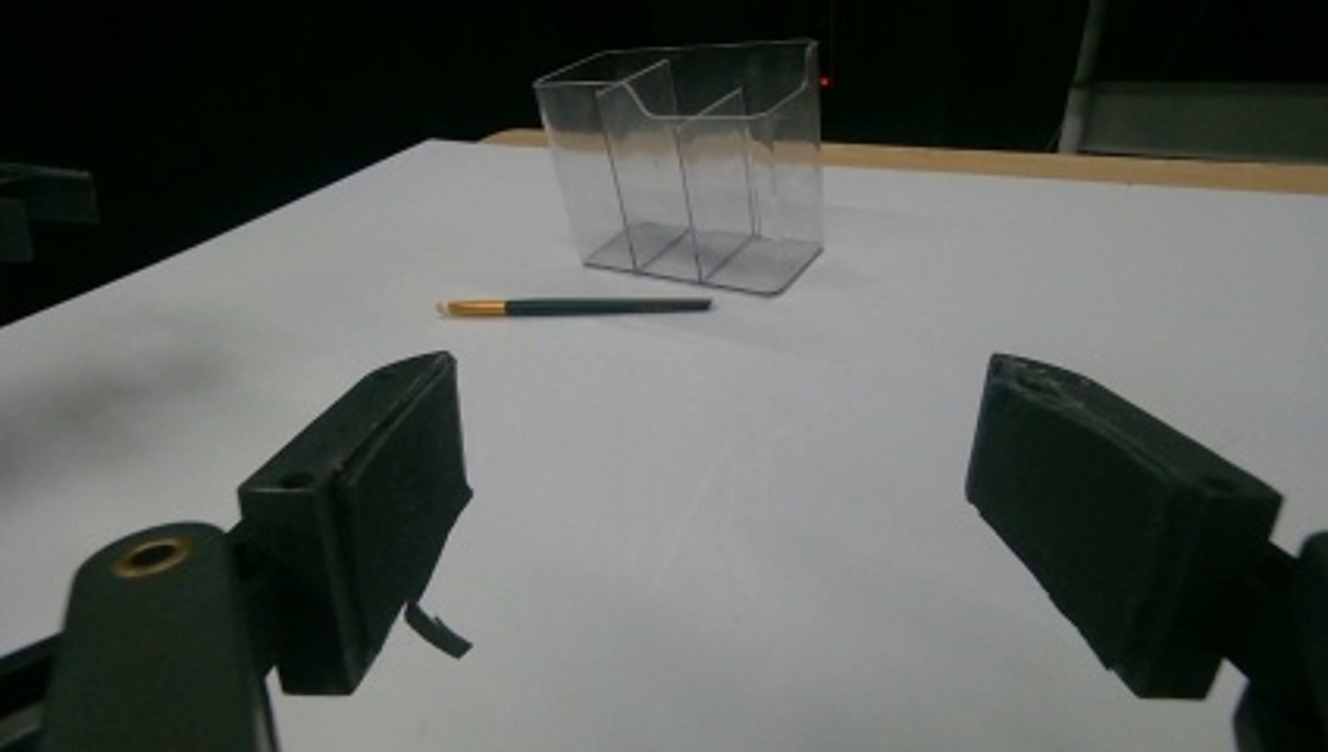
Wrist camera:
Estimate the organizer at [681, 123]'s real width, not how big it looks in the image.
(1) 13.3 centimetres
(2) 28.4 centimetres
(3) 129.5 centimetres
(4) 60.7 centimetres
1

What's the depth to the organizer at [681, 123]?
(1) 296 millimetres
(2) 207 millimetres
1

